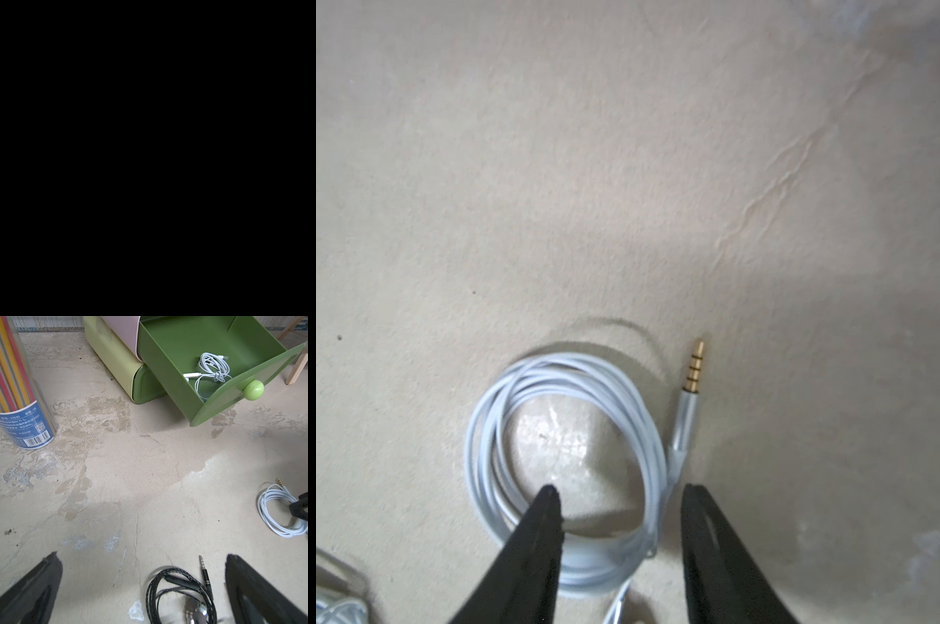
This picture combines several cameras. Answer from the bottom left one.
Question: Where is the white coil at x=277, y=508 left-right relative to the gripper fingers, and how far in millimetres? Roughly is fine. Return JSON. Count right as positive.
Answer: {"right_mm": 198}

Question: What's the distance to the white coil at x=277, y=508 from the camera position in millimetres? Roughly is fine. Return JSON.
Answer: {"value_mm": 258}

